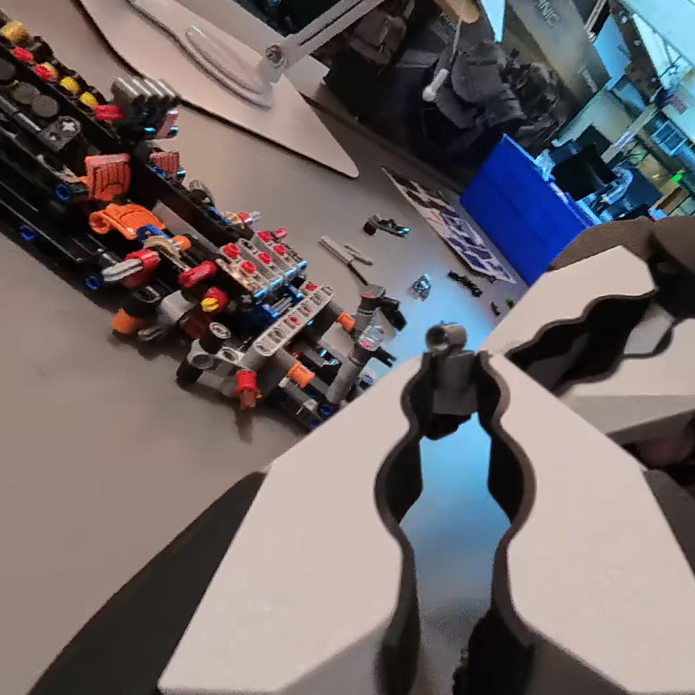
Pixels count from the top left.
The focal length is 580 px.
camera range to the point at column 206, row 79 - 46.0 centimetres.
dist the point at column 613, row 176 to the point at column 83, row 92 - 285.5 centimetres.
straight-line distance the point at column 49, row 406 to the point at column 190, row 584 - 12.5 centimetres.
the point at column 613, row 176 camera distance - 267.1 centimetres.
measured depth of the point at column 49, row 406 - 18.5 centimetres.
farther item, the point at column 190, row 584 vs the point at column 83, row 92 - The point at column 83, row 92.
direct distance the point at column 206, row 79–the point at column 466, row 375 - 39.2 centimetres.
